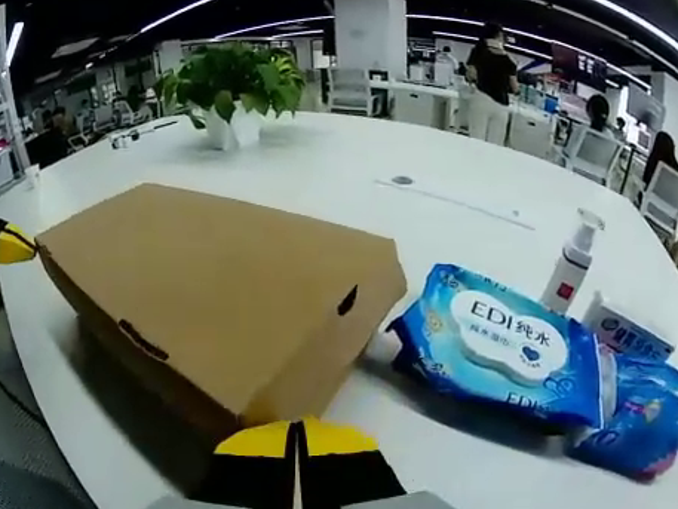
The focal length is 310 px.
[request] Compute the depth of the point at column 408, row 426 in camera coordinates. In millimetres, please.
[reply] The camera is 189 millimetres from the point at column 408, row 426.
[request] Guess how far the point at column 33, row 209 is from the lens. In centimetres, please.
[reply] Its depth is about 55 centimetres.
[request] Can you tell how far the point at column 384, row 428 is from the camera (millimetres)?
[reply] Somewhere near 188 millimetres.
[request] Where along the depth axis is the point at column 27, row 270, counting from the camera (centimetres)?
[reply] Roughly 32 centimetres from the viewpoint.
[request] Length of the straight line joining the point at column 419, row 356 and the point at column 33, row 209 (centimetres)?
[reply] Roughly 98 centimetres in a straight line.
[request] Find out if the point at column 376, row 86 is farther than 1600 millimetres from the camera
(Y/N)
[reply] Y
